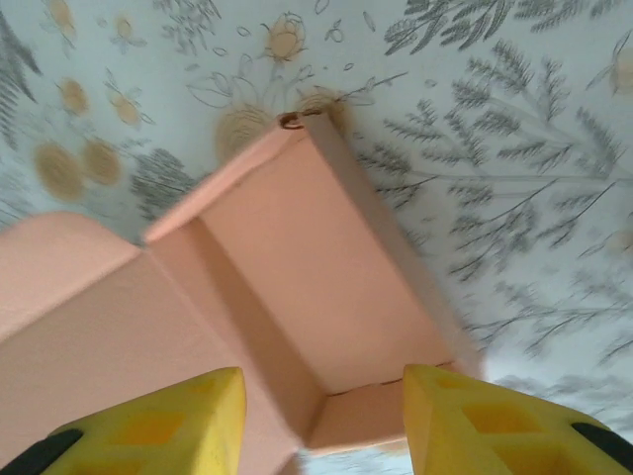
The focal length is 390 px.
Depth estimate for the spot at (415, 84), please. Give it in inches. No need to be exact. 6 inches
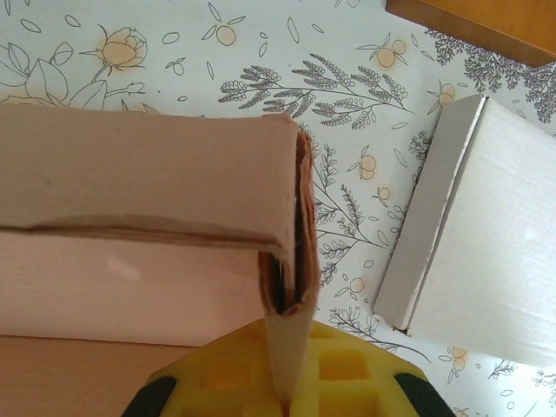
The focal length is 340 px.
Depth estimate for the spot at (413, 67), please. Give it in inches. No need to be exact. 8 inches
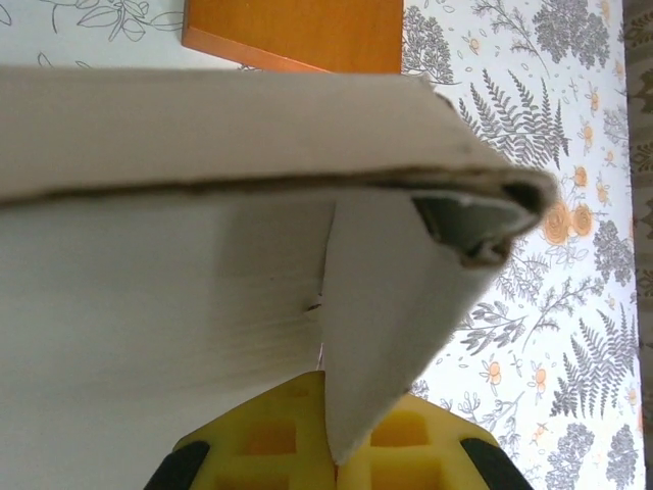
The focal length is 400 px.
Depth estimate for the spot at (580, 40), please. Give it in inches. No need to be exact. 14 inches
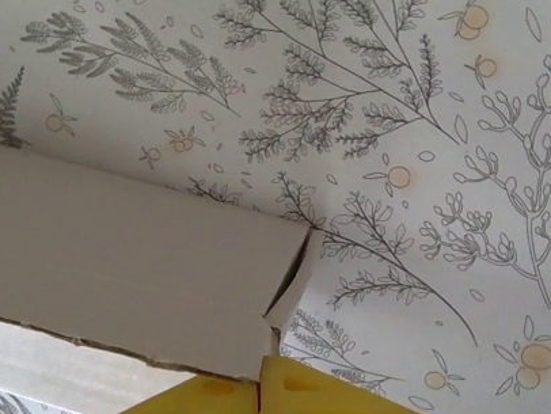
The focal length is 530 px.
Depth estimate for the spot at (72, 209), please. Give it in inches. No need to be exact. 7 inches
